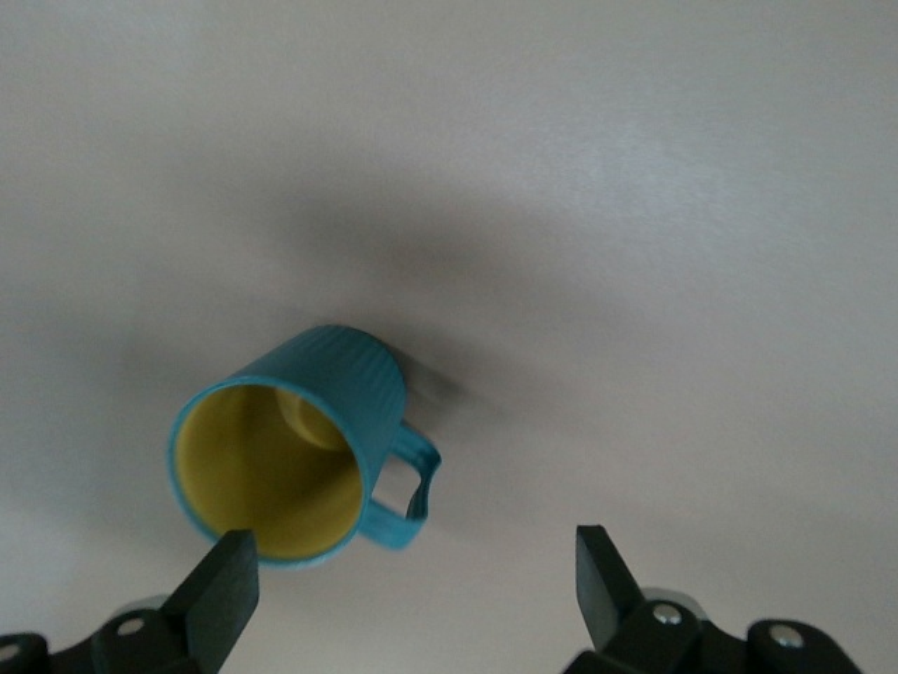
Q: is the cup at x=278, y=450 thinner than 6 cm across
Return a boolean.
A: False
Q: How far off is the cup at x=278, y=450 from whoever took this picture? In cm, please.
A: 28.7 cm.
